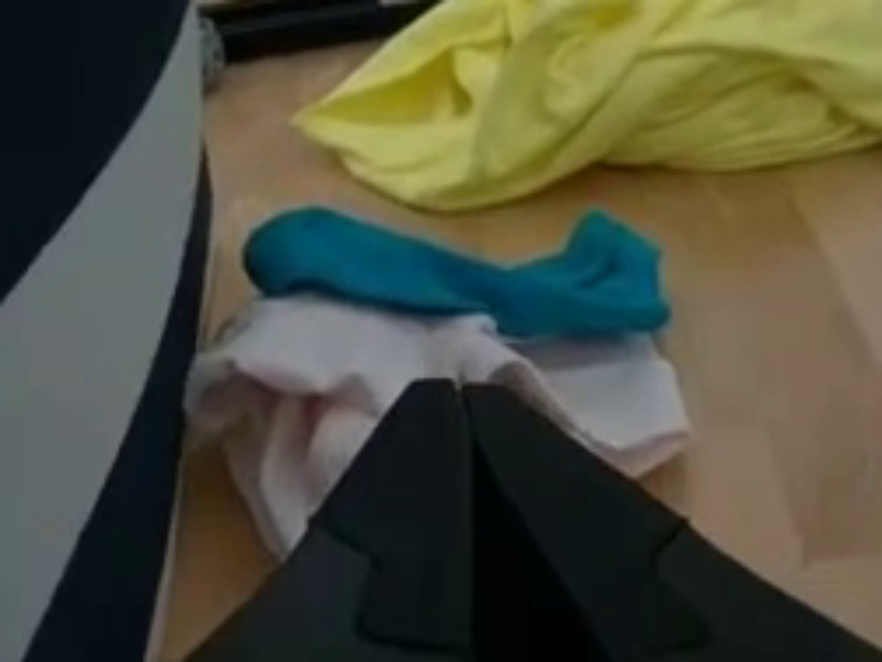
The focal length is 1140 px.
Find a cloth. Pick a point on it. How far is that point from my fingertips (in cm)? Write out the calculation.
Where the fingertips would meet: at (478, 441), depth ≈ 11.0 cm
Cloth: at (579, 295), depth ≈ 39.5 cm
Ahead = object depth − fingertip depth = 39.5 − 11.0 = 28.5 cm
Right of the fingertips ≈ 6.2 cm
Down from the fingertips ≈ -0.1 cm
Total distance = √(ahead² + right² + down²) = √(28.5² + 6.2² + (-0.1)²) = 29.2 cm
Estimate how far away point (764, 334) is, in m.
0.412
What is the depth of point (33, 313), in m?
0.225
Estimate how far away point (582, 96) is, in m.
0.517
